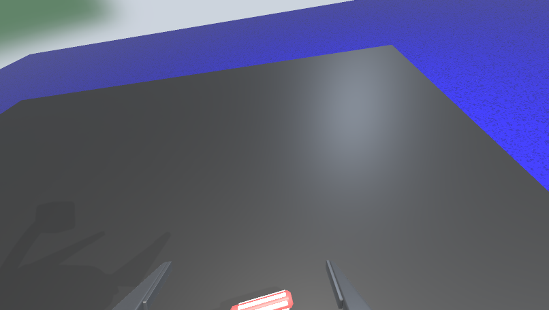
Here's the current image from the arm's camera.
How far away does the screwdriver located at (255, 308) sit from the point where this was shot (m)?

0.244

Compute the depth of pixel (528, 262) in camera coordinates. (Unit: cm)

24.8

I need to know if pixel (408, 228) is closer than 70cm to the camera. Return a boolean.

True

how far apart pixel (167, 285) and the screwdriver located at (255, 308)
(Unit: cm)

12.2

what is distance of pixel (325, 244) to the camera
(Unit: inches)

11.8

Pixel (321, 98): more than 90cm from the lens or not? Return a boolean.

False

